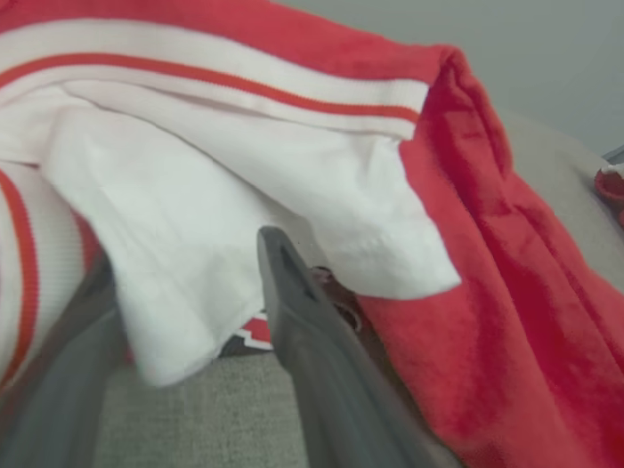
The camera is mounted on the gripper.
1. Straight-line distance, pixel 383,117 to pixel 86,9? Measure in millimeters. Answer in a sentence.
The vector from pixel 383,117 to pixel 86,9 has a length of 90 mm.
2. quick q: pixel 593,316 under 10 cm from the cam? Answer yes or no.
no
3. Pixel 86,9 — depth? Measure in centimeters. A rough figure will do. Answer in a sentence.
From the viewpoint of this photo, pixel 86,9 is 11 cm away.
